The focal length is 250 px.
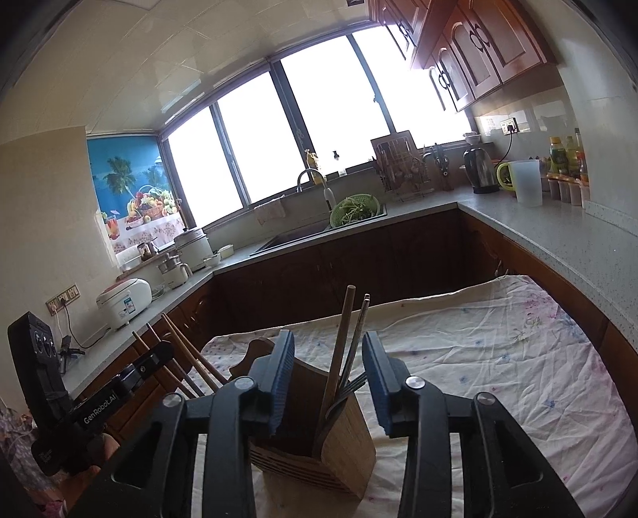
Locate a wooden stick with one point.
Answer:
(343, 339)

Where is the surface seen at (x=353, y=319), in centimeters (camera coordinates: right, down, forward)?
(6.9, 11.9, 47.5)

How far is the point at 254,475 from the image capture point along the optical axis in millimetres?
217

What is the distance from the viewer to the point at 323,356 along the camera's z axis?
0.425m

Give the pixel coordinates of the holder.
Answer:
[343,443]

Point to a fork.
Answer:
(347, 393)

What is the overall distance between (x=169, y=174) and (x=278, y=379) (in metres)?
2.628

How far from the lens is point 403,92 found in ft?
4.793

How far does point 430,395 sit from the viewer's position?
65 mm

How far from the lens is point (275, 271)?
1.339 metres

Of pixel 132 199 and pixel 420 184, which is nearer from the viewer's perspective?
pixel 420 184

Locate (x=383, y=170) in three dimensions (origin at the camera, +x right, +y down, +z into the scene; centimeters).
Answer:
(38.4, -53.6, 137.3)

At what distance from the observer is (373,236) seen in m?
1.146

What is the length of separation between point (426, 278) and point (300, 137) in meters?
1.385

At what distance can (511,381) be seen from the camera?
0.214 meters

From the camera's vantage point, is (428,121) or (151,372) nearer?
(151,372)

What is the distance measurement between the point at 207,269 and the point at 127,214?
904 mm

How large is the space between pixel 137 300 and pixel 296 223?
1.201 meters

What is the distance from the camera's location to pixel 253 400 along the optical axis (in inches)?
2.85

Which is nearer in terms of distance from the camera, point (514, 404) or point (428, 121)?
point (514, 404)
